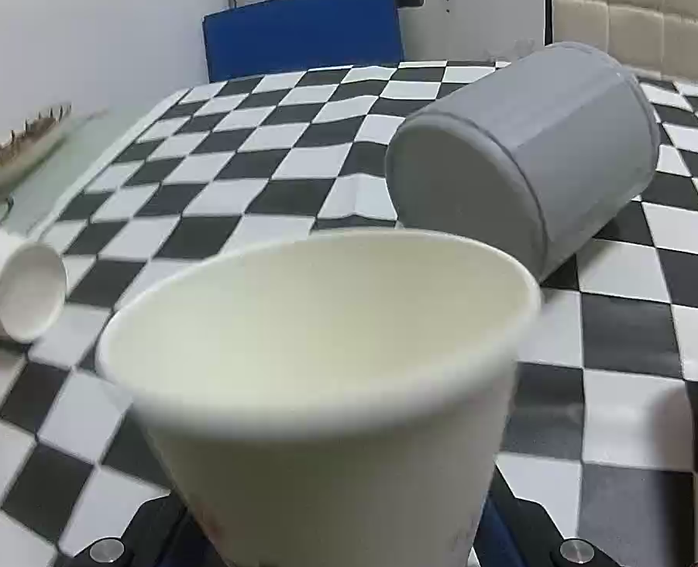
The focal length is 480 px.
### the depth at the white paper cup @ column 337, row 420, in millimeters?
54 mm

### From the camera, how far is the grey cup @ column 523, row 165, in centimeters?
14 cm

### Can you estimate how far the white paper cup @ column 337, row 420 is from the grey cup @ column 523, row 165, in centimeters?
12 cm

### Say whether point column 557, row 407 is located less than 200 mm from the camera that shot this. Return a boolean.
true

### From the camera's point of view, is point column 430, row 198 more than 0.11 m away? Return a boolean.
true

